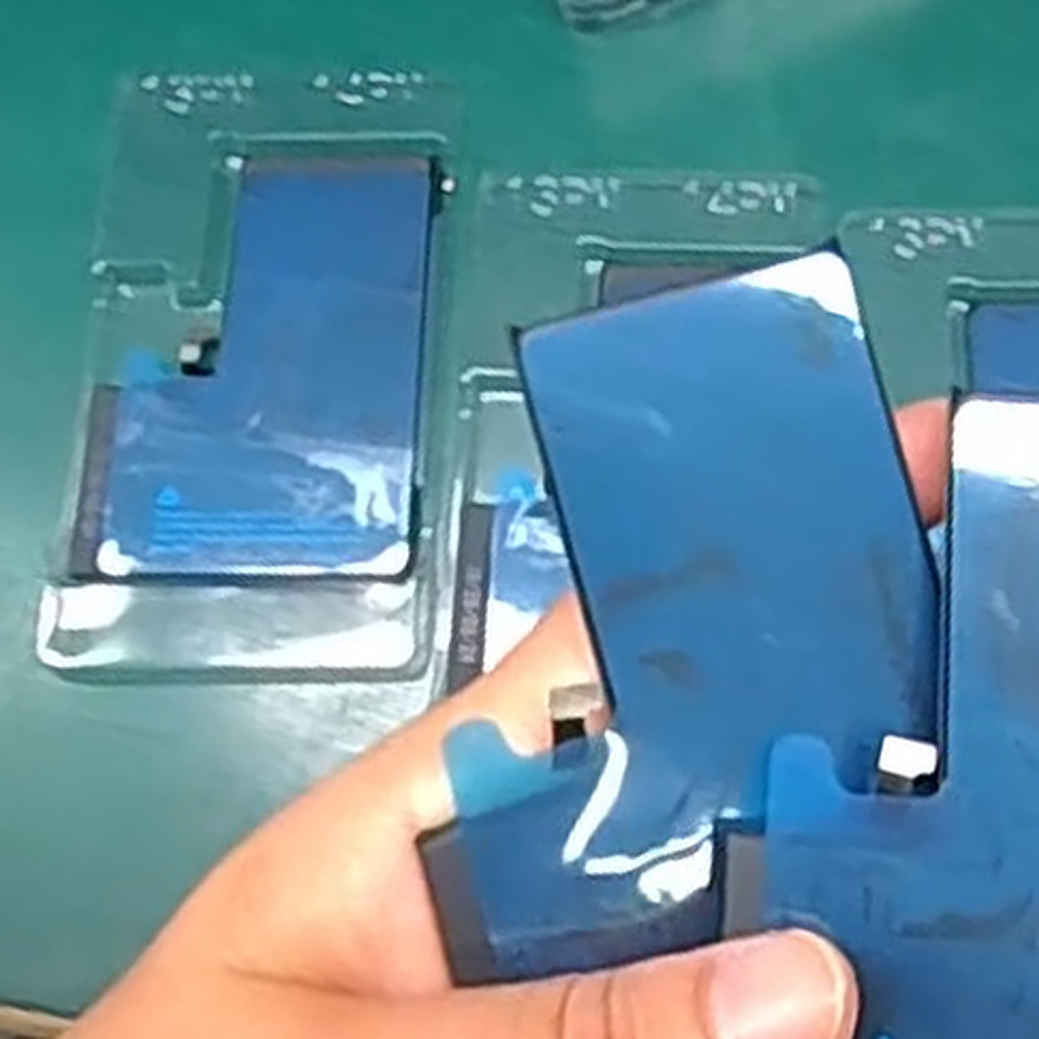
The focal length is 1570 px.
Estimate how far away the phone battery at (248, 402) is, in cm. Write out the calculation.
Edge pixels: (259, 154), (259, 579)
Real size ~ 8.5 cm
Apparent size = 579 - 154 = 425 px
Depth = focal length * real size / apparent size = 1570 * 8.5 / 425 = 31.4 cm
